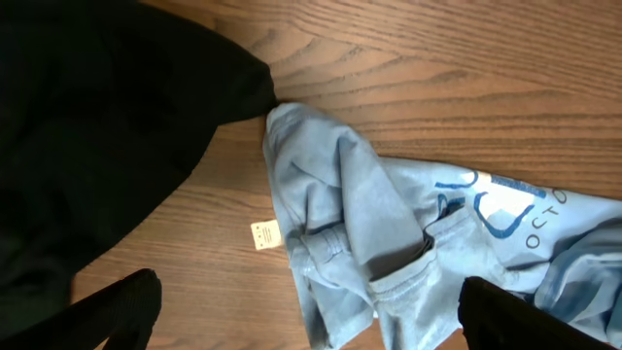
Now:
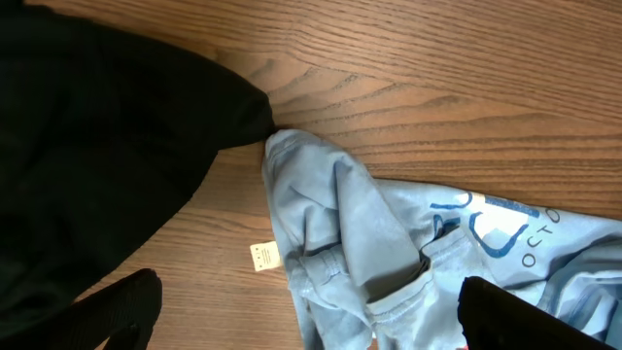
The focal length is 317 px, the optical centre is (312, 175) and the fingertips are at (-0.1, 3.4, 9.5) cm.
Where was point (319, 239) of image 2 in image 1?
[321, 217]
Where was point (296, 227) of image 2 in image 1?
[298, 206]
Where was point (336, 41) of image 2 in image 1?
[341, 10]
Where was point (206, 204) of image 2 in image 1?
[206, 181]
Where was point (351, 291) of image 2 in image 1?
[353, 269]
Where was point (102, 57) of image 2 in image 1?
[95, 24]
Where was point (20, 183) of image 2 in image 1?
[13, 156]
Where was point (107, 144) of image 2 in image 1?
[102, 117]
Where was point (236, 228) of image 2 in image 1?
[237, 207]
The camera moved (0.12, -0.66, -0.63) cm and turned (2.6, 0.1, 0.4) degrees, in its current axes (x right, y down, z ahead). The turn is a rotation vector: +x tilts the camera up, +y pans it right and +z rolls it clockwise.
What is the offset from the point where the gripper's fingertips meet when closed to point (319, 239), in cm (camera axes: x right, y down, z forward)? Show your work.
In image 1: (321, 217)
Lens distortion: small
Without the rotation = (321, 217) rotated by (-2.6, -0.1, -0.4) degrees = (321, 232)
Parallax in y = 232 - 239 = -7 px, too small to triangulate
Estimated depth ≈ 24.9 cm
Right of the camera = (x - centre x) × depth / focal length = (319 - 312) × 24.9 / 317 = 0.5 cm
Down from the camera = (y - centre y) × depth / focal length = (239 - 175) × 24.9 / 317 = 5.0 cm
Offset = (right, down, depth) - fingertips = (0.5, 5.0, 24.9) - (-0.1, 3.4, 9.5) = (0.6, 1.6, 15.4) cm
Is that point where the fingertips would close? no
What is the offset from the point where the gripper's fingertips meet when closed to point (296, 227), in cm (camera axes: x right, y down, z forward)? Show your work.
In image 1: (298, 206)
Lens distortion: small
Without the rotation = (298, 206) rotated by (-2.6, -0.1, -0.4) degrees = (298, 221)
Parallax in y = 221 - 227 = -6 px, too small to triangulate
Estimated depth ≈ 24.5 cm
Right of the camera = (x - centre x) × depth / focal length = (296 - 312) × 24.5 / 317 = -1.2 cm
Down from the camera = (y - centre y) × depth / focal length = (227 - 175) × 24.5 / 317 = 4.0 cm
Offset = (right, down, depth) - fingertips = (-1.2, 4.0, 24.5) - (-0.1, 3.4, 9.5) = (-1.1, 0.6, 15.0) cm
Is that point where the fingertips would close? no
